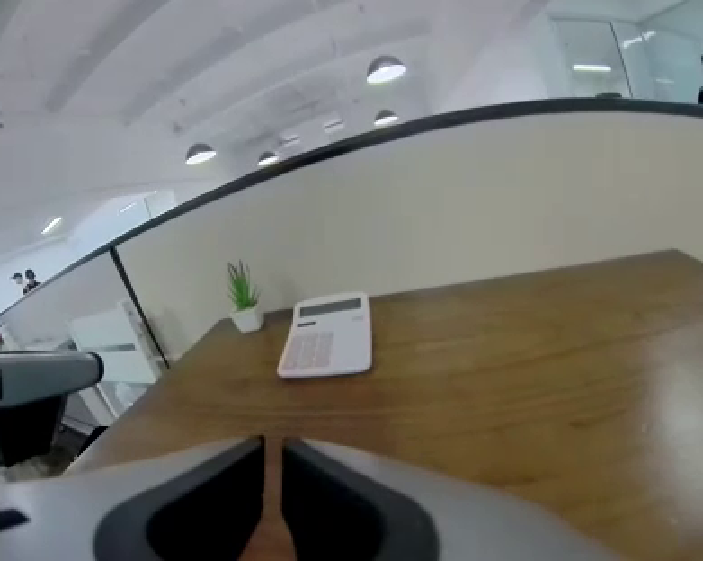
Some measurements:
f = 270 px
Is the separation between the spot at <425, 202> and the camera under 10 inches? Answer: no
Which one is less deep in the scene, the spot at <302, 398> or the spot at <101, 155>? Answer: the spot at <302, 398>
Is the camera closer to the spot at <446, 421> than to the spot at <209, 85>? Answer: yes
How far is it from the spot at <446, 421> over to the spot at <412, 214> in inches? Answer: 12.7 inches
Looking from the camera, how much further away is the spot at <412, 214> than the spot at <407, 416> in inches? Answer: 8.5 inches
